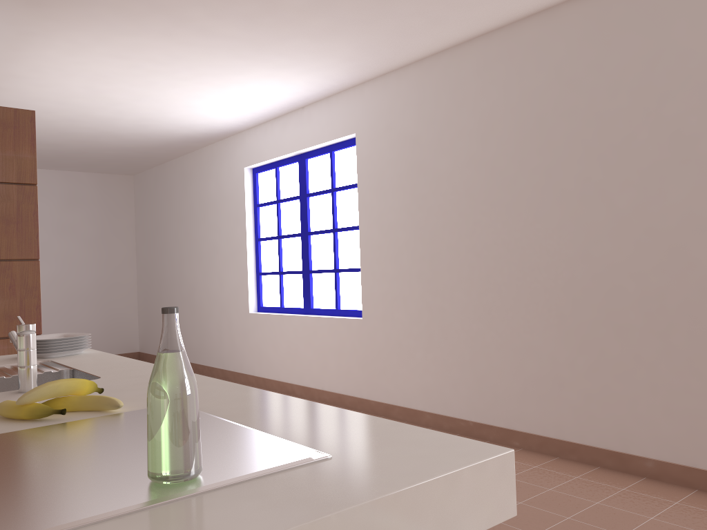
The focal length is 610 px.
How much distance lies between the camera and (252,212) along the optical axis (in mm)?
6076

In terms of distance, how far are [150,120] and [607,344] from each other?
4.25 metres

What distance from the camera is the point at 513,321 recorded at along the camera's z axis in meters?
3.63

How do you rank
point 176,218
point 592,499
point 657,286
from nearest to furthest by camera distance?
point 592,499 → point 657,286 → point 176,218

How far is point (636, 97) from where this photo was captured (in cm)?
304

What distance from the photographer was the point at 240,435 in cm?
104

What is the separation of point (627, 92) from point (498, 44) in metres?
0.91

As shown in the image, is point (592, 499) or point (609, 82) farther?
point (609, 82)

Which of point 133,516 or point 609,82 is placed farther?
point 609,82

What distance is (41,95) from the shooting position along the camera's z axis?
464cm

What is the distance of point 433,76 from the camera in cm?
408

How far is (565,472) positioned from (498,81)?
2.25m

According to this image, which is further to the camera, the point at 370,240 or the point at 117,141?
the point at 117,141

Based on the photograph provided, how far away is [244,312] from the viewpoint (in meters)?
6.09

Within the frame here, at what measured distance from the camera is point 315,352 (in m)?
5.17

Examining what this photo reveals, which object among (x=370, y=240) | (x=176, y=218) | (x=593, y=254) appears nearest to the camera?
(x=593, y=254)

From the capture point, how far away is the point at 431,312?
4138 mm

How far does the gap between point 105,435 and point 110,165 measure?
7161mm

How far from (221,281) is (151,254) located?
1921 millimetres

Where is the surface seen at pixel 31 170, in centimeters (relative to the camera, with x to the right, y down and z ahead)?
(-171, -50, 325)

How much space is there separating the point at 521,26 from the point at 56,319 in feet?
21.6

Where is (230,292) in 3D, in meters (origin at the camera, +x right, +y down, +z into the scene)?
(-1.27, 0.29, 6.31)

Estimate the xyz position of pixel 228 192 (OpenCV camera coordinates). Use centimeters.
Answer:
(-129, -75, 630)
